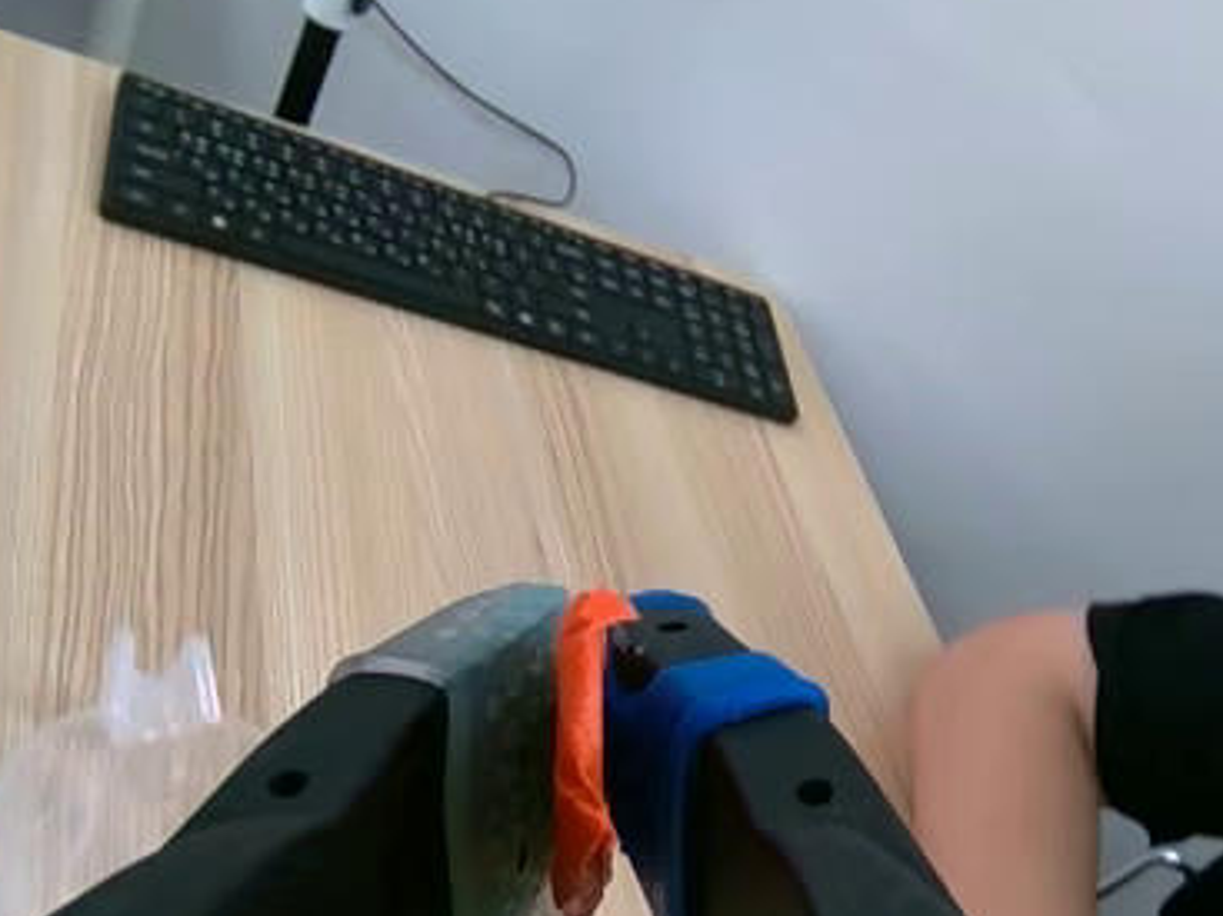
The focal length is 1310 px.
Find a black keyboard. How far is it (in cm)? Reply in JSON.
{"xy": [241, 184], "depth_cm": 68.3}
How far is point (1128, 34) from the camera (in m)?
0.752
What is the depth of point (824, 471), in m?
0.820
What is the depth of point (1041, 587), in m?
0.938
